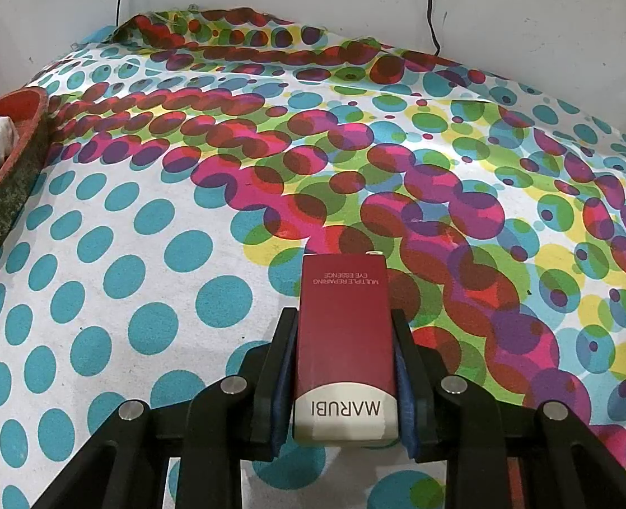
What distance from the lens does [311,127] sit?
204 mm

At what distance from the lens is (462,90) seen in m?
0.203

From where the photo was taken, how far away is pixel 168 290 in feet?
0.468

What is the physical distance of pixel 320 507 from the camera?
91 millimetres

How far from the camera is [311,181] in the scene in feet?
0.577

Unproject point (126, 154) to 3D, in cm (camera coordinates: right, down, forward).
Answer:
(-12.9, -6.6, 20.4)

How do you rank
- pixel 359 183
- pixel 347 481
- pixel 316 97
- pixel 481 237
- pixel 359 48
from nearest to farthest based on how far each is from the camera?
pixel 347 481, pixel 481 237, pixel 359 183, pixel 316 97, pixel 359 48

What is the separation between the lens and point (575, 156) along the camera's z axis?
17.9 cm

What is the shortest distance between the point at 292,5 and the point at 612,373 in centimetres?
36.4

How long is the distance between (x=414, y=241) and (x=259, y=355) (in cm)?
8.9

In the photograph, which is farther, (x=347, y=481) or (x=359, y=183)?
(x=359, y=183)

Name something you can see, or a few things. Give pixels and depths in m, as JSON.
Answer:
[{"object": "dark red MARUBI box", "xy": [344, 328], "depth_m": 0.101}, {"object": "dotted tablecloth", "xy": [146, 300], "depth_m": 0.140}]

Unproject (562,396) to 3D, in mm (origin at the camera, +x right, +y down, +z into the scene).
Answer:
(96, 58, 101)

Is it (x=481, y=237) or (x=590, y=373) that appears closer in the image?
(x=590, y=373)

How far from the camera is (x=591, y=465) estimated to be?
44 millimetres

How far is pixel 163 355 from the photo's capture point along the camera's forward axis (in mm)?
125

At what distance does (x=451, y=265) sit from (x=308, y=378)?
84 millimetres
